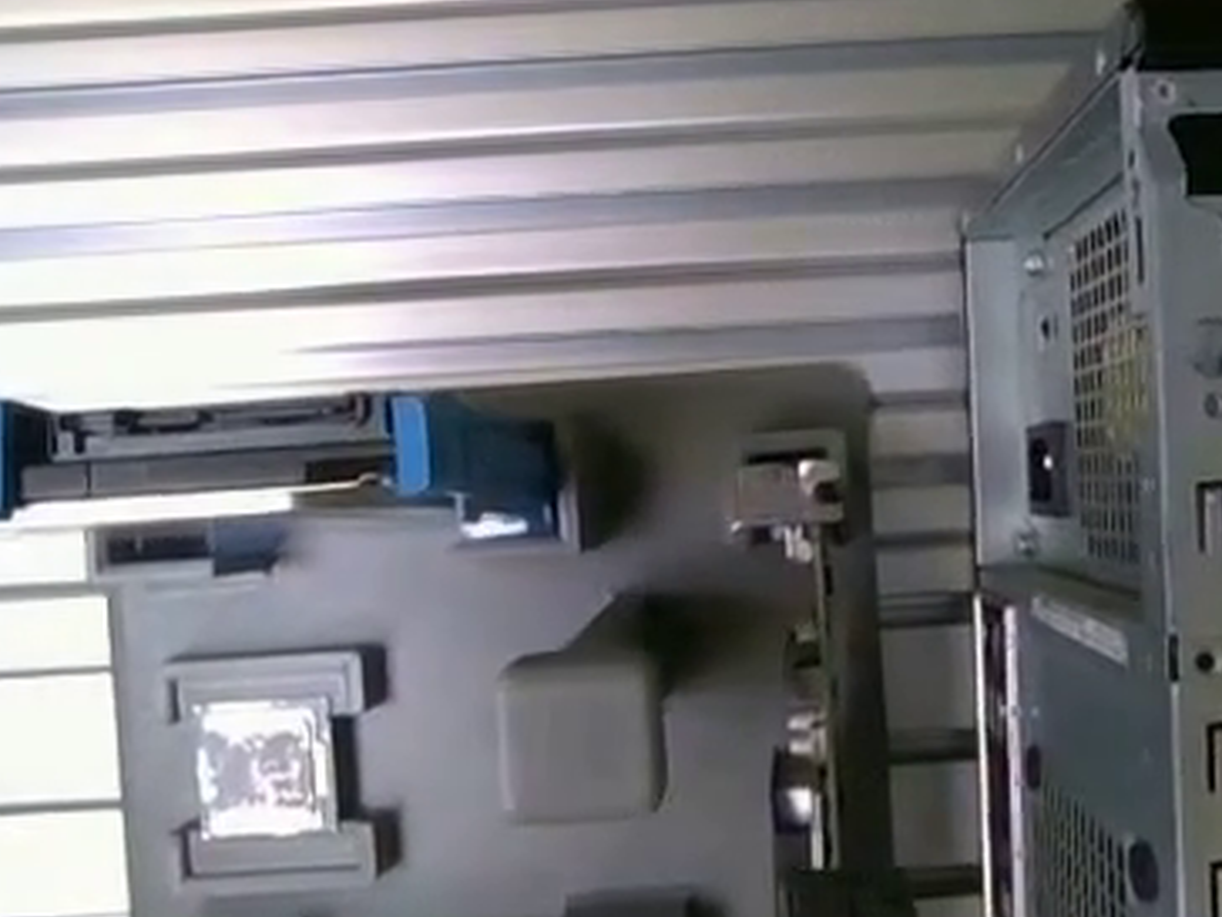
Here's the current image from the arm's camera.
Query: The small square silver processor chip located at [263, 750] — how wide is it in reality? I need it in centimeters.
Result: 3.7cm
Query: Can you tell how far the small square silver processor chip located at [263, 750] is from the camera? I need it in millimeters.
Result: 360mm
